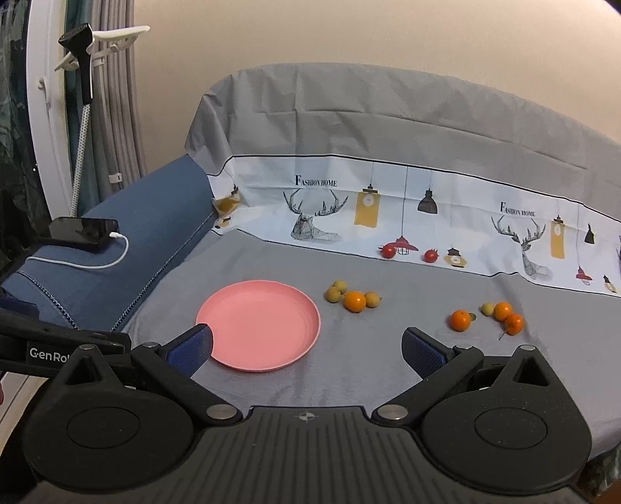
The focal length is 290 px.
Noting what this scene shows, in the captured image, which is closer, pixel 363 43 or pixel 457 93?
pixel 457 93

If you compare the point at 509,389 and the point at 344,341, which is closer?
the point at 509,389

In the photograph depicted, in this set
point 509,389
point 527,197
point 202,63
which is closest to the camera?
point 509,389

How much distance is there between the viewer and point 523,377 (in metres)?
0.070

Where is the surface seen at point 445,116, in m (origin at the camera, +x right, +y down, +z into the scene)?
(0.377, -0.395, 0.668)

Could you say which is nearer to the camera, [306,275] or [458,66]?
[306,275]

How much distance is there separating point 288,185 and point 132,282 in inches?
19.76

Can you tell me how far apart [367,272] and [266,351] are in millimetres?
285

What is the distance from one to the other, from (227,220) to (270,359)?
1.522 feet

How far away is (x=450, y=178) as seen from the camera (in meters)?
0.717

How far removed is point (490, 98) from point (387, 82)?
31.4cm

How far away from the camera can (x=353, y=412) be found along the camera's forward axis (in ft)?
0.189

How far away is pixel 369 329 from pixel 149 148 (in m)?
1.112

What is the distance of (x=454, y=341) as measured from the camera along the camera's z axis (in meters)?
0.445

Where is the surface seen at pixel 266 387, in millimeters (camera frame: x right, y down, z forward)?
(-59, 176, 374)

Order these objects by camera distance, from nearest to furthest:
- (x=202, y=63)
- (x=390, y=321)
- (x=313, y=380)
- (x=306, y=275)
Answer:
(x=313, y=380) → (x=390, y=321) → (x=306, y=275) → (x=202, y=63)

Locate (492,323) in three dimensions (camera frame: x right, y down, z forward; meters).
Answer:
(0.359, 0.123, 0.475)

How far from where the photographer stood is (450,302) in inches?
20.69

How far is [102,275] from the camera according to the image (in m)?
0.364

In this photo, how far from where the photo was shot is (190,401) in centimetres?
6.0

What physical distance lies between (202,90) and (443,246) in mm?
945

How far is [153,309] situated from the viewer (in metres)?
0.453

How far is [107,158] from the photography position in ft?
2.540
